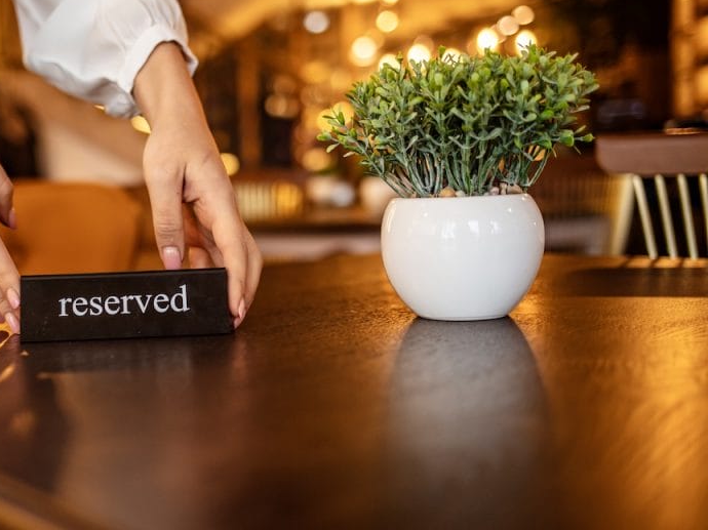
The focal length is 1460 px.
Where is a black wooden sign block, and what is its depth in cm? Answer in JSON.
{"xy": [124, 304], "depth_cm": 106.2}
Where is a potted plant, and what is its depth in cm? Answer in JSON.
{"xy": [464, 170], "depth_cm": 108.2}
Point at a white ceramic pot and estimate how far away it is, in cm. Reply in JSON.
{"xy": [462, 253], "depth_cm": 106.7}
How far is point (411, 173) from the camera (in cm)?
110.1
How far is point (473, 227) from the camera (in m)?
1.068
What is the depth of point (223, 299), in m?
1.057
